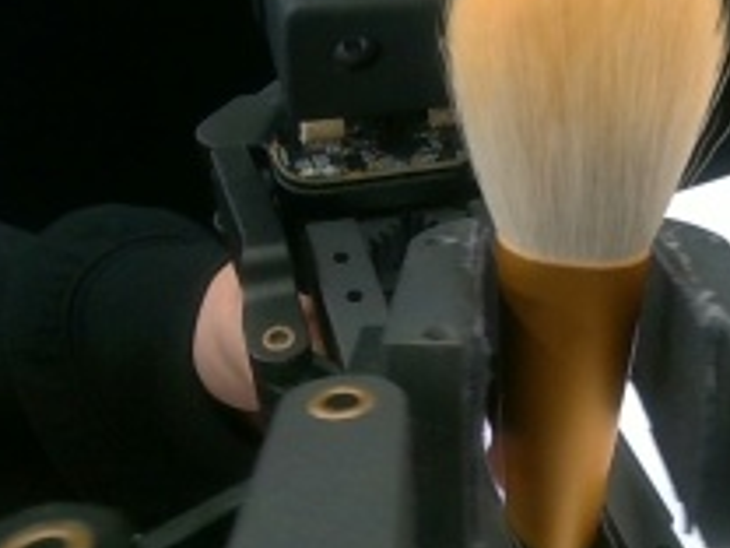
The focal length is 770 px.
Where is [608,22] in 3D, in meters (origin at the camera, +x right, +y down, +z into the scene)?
(0.024, -0.024, 0.072)

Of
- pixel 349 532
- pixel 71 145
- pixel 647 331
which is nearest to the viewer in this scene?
pixel 349 532

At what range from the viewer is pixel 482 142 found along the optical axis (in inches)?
3.33

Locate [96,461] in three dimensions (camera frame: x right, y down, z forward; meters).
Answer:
(-0.087, 0.063, 0.270)

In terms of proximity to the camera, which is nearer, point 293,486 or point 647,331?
point 293,486

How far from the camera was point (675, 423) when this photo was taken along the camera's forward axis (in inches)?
3.21

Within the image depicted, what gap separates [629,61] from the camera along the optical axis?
0.073 meters

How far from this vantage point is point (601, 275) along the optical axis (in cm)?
8.7

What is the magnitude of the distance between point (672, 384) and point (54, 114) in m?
1.203

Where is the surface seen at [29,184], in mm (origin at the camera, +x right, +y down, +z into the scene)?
(-472, -127, 1213)

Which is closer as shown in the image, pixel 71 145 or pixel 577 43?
pixel 577 43

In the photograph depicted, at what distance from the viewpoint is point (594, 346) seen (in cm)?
9.2

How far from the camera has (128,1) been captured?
43.89 inches

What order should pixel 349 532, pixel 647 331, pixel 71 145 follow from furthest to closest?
pixel 71 145 → pixel 647 331 → pixel 349 532

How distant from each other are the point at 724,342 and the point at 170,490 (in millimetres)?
233

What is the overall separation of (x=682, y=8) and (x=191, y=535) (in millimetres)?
69

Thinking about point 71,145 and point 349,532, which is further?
point 71,145

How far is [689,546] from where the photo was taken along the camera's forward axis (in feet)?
0.831

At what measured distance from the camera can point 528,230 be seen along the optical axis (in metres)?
0.087

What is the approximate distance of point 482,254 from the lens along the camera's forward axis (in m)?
0.097

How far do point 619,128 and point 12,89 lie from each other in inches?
47.67

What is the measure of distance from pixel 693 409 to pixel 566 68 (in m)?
0.038
